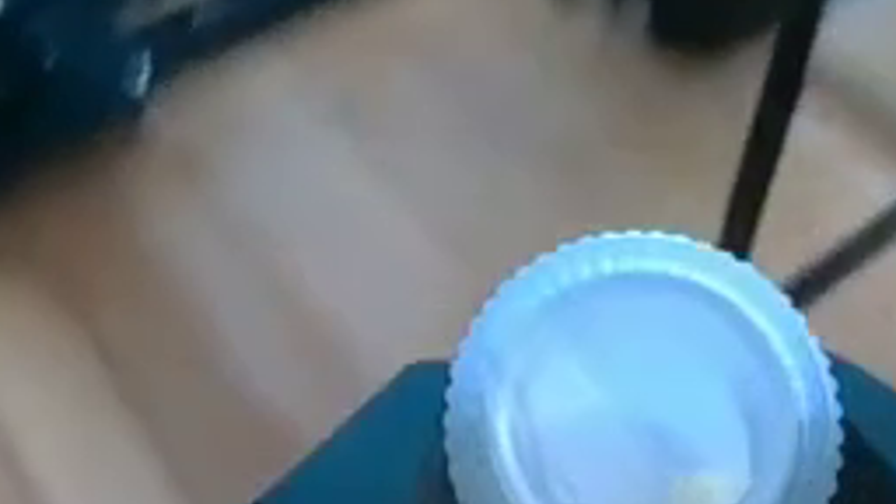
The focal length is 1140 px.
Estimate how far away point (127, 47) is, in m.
0.425
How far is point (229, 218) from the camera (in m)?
0.405
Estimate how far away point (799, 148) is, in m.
0.431
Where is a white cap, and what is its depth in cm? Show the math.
Location: (645, 407)
Endpoints: (456, 483), (839, 412)
Apparent span = √((839 - 456)² + (483 - 412)²) = 390 px
True span ≈ 3.0 cm
Depth = focal length · true span / apparent span = 1140 · 3.0 / 390 = 8.8 cm
